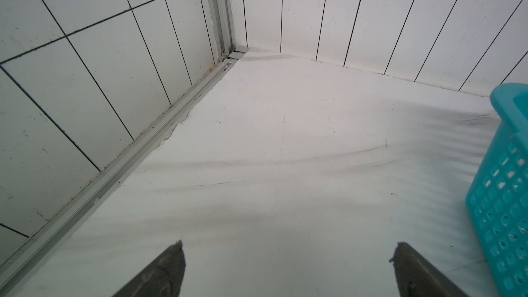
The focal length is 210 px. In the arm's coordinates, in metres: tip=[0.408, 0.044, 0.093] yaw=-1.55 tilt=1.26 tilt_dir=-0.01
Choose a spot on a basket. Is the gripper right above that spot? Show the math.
Basket: at (523, 205)
Where the gripper would land: (274, 290)
Offset right in the image ≈ 0.164 m
Offset up in the image ≈ 0.035 m
Image right, in the arm's axes = (cos(yaw), sin(yaw)) = (cos(-1.55), sin(-1.55)) = (0.021, -1.000)
Image up, in the arm's axes = (-sin(yaw), cos(yaw)) = (1.000, 0.021)
Move = offset right × image right + offset up × image up = 0.164 × (0.021, -1.000) + 0.035 × (1.000, 0.021) = (0.038, -0.163) m
Goal = tip + move = (0.408, 0.044) + (0.038, -0.163) = (0.446, -0.119) m
Length of the move = √(0.038² + (-0.163)²) = 0.167 m
Lined up (within 0.02 m)? 0.167 ≥ 0.02, so no
